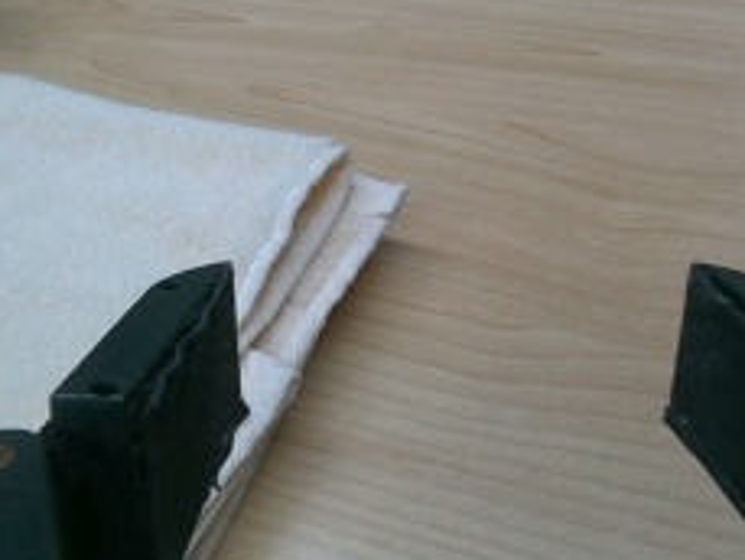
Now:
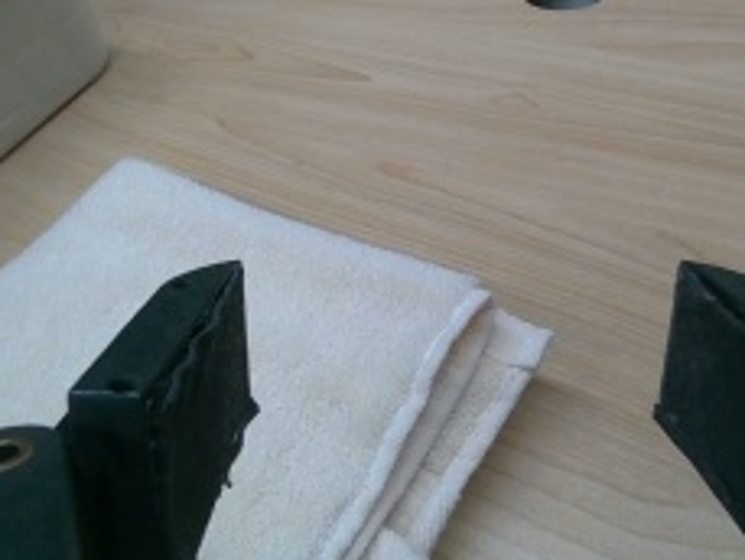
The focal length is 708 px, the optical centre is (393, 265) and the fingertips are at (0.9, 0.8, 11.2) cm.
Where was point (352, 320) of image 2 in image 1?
[219, 183]
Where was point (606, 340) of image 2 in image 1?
[462, 208]
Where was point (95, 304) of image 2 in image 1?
out of view
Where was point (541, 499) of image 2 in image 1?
[403, 336]
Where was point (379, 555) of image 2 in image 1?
[248, 374]
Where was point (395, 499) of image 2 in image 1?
[261, 327]
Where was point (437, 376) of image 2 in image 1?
[298, 216]
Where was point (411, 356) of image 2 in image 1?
[273, 203]
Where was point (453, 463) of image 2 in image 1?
[317, 297]
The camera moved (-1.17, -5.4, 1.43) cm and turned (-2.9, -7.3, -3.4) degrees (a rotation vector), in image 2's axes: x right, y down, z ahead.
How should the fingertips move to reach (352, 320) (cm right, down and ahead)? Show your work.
In image 1: (219, 183)
Lens distortion: small
Without the rotation = (219, 183) rotated by (2.9, 7.3, 3.4) degrees = (317, 141)
Shift in y = 141 - 320 = -179 px
Pixels from centre = 141 - 265 = -124 px
Depth = (focal length * move down - pixels from centre * move ahead) / shift = (708 * (-5.4) - (-124) * 1.43) / (-179) = (-3823.2 - (-177.32)) / (-179) = -3645.88 / (-179) = 20.4 cm
Right of the camera = (x - centre x) * depth / focal length = (352 - 393) * 20.4 / 708 = -1.2 cm
Down from the camera = (y - centre y) * depth / focal length = (320 - 265) * 20.4 / 708 = 1.6 cm
From the fingertips = (right, down, depth) - fingertips = (-1.2, 1.6, 20.4) - (0.9, 0.8, 11.2) = (-2.1, 0.8, 9.2) cm
Is that point where the fingertips would close? no
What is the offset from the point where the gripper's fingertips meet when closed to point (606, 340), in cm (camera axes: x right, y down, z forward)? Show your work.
In image 1: (462, 208)
Lens distortion: small
Without the rotation = (462, 208) rotated by (2.9, 7.3, 3.4) degrees = (560, 177)
Shift in y = 177 - 340 = -163 px
Pixels from centre = 177 - 265 = -88 px
Depth = (focal length * move down - pixels from centre * move ahead) / shift = (708 * (-5.4) - (-88) * 1.43) / (-163) = (-3823.2 - (-125.84)) / (-163) = -3697.36 / (-163) = 22.7 cm
Right of the camera = (x - centre x) * depth / focal length = (606 - 393) * 22.7 / 708 = 6.8 cm
Down from the camera = (y - centre y) * depth / focal length = (340 - 265) * 22.7 / 708 = 2.4 cm
From the fingertips = (right, down, depth) - fingertips = (6.8, 2.4, 22.7) - (0.9, 0.8, 11.2) = (5.9, 1.6, 11.5) cm
Is that point where the fingertips would close? no
